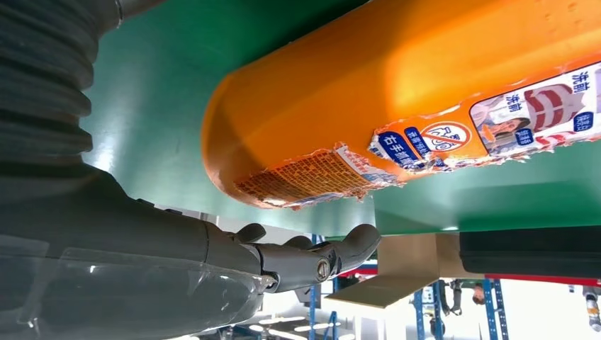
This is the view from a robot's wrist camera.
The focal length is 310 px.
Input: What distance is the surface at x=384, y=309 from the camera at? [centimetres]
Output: Approx. 62.6 cm.
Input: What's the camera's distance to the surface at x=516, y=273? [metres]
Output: Approx. 0.604 m.
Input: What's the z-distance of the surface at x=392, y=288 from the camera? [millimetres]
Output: Approx. 742 mm.
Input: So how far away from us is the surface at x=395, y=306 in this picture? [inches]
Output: Approx. 25.3 in.
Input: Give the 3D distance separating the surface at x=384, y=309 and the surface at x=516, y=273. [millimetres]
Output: Approx. 272 mm.
